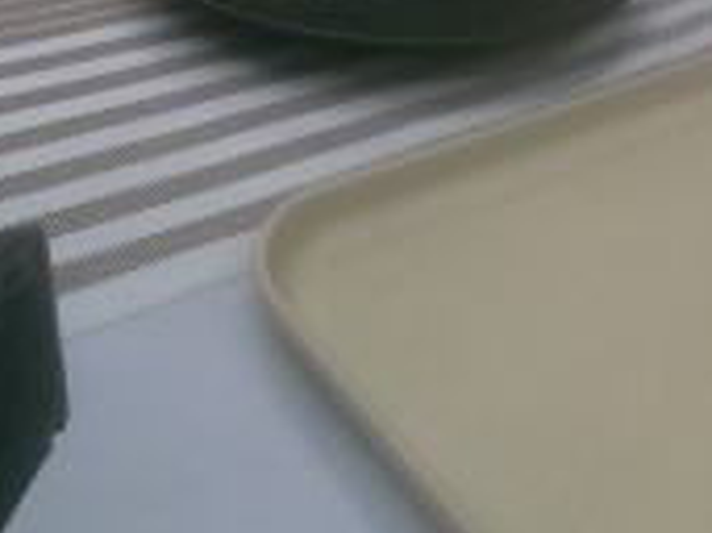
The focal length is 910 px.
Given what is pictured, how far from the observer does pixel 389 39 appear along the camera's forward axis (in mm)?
297

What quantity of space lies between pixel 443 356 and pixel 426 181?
2.53 inches

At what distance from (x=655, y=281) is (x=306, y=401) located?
9.8 centimetres

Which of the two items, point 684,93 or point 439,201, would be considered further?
point 684,93

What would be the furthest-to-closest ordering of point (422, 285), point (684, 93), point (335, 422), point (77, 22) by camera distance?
point (77, 22), point (684, 93), point (422, 285), point (335, 422)

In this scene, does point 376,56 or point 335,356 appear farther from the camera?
point 376,56

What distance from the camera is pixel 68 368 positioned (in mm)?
206

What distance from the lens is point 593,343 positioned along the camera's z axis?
216 millimetres

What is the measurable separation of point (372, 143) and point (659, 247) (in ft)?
0.304

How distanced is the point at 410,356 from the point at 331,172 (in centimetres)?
7.9

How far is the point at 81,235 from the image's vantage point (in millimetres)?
241

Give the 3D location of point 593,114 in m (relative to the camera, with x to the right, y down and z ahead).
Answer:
(0.076, -0.049, 0.285)

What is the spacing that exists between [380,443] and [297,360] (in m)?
0.035

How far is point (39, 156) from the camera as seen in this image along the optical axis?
0.268 m

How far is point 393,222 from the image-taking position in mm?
247

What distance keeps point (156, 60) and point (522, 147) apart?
133mm

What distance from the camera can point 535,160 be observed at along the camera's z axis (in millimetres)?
274

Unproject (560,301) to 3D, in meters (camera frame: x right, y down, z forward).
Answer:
(0.051, 0.009, 0.227)

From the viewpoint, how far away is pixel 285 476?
0.613 feet

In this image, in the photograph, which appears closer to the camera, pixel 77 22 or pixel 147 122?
pixel 147 122

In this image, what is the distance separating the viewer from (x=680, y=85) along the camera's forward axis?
305 millimetres

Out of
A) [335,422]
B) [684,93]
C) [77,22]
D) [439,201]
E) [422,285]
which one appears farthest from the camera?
[77,22]

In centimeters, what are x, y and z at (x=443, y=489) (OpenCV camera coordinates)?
(1.7, 4.2, 17.4)
